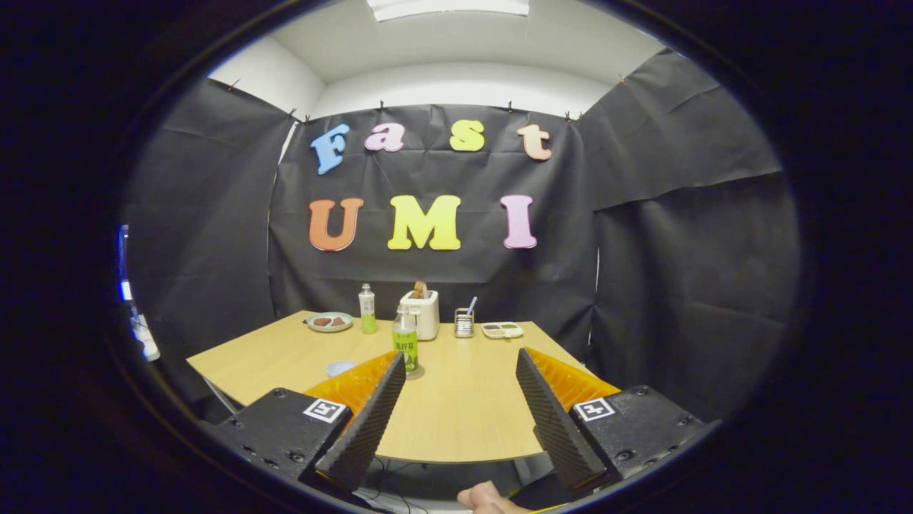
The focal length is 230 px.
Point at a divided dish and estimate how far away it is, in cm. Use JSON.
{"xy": [503, 329], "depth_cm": 83.8}
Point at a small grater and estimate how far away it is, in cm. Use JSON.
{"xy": [463, 323], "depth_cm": 83.2}
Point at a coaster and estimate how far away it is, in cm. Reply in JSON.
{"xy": [417, 372], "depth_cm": 53.1}
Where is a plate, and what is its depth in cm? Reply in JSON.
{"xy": [330, 322], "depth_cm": 80.7}
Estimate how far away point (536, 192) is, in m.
1.080
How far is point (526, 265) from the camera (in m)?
1.082
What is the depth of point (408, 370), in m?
0.518
